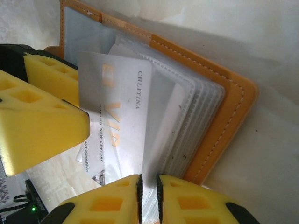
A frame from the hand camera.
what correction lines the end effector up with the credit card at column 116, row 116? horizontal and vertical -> left by 1.8cm and up by 2.9cm
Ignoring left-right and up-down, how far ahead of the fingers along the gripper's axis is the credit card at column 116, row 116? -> 1.8cm
